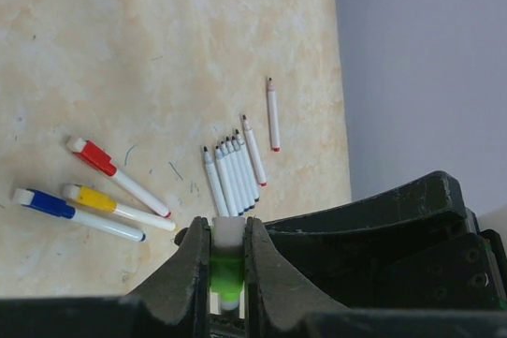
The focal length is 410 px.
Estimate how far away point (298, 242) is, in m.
0.173
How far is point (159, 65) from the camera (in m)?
0.345
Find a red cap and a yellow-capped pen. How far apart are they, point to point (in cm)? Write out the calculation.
Red cap: pixel (92, 155), depth: about 28.8 cm
Yellow-capped pen: pixel (80, 194), depth: about 28.3 cm
Offset in the image plane: about 2.8 cm
Depth offset = 28.8 - 28.3 = 0.5 cm
Straight-line distance = sqrt(offset in the image plane^2 + depth offset^2) = sqrt(2.8^2 + 0.5^2) = 2.8 cm
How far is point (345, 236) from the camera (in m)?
0.168
